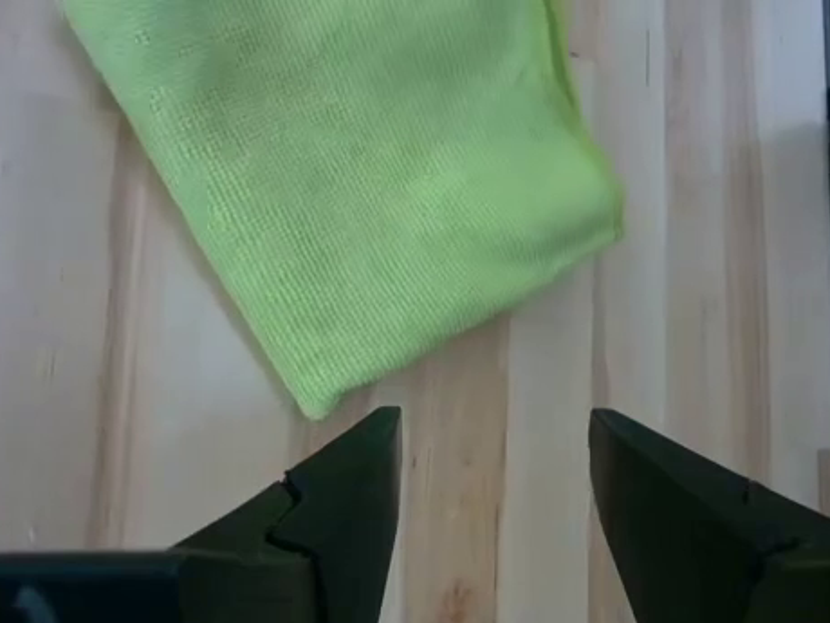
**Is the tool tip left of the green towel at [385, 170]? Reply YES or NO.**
NO

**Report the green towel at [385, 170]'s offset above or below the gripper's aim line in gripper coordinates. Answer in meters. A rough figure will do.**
The gripper should go 0.04 meters up.

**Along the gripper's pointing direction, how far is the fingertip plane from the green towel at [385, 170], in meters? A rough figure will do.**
0.12 meters ahead.

